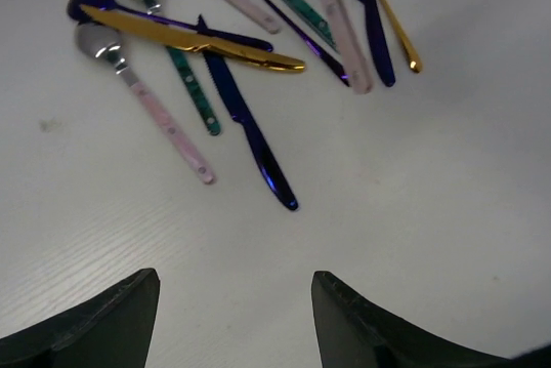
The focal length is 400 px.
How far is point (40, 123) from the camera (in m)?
0.363
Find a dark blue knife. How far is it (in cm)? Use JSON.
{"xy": [225, 83], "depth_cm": 37.2}
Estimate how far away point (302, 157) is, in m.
0.362
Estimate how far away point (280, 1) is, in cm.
39.4
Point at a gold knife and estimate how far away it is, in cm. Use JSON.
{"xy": [184, 41], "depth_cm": 37.1}
